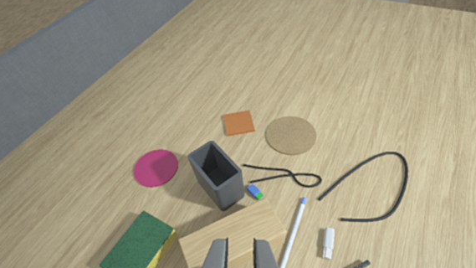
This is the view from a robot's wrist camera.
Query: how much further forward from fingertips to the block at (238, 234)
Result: 20.7 centimeters
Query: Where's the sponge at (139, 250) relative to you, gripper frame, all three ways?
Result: left by 15.9 centimeters / down by 24.0 centimeters / forward by 21.1 centimeters
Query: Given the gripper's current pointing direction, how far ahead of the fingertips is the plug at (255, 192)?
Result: 31.0 centimeters
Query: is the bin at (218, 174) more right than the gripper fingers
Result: no
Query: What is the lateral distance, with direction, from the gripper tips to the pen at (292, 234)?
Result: right by 8.2 centimeters
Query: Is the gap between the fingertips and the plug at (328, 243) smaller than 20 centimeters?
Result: no
